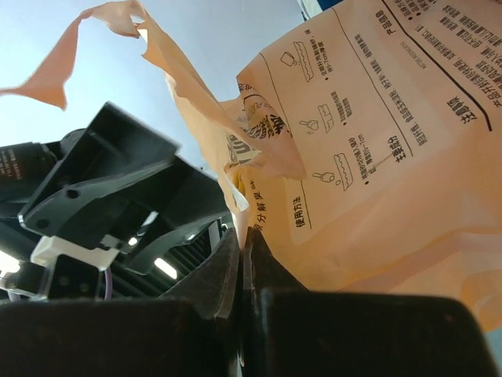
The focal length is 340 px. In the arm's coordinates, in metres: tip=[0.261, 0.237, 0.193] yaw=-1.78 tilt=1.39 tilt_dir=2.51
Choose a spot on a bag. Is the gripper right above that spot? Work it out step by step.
Bag: pixel (392, 151)
Spot straight below the gripper: (476, 129)
Error right in the picture ≈ 0.002 m
Error up in the picture ≈ -0.014 m
Picture right, in the arm's axes = (cos(yaw), sin(yaw)) = (cos(-1.78), sin(-1.78)) = (-0.208, -0.978)
Picture up, in the arm's axes = (-sin(yaw), cos(yaw)) = (0.978, -0.208)
Move = error right · picture right + error up · picture up = 0.002 · (-0.208, -0.978) + (-0.014) · (0.978, -0.208) = (-0.014, 0.001) m
New position = tip + move = (0.261, 0.237) + (-0.014, 0.001) = (0.247, 0.238) m
Distance to move = √((-0.014)² + 0.001²) = 0.014 m
Lined up (within 0.02 m)? 0.014 < 0.02, so yes
